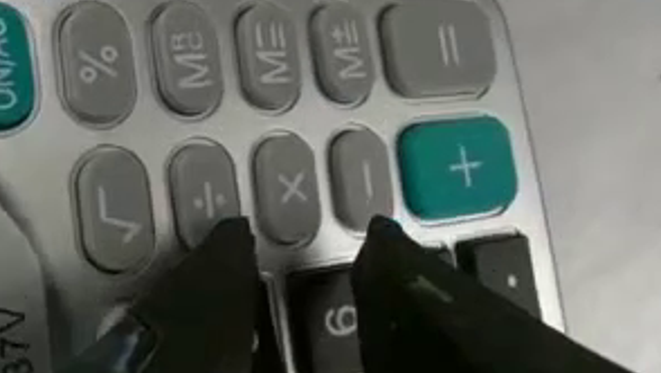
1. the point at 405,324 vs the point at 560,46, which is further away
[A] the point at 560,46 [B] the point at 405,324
A
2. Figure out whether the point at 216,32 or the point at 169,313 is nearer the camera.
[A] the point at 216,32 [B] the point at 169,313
B
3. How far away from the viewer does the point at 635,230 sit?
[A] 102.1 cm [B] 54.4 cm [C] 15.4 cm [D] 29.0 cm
C
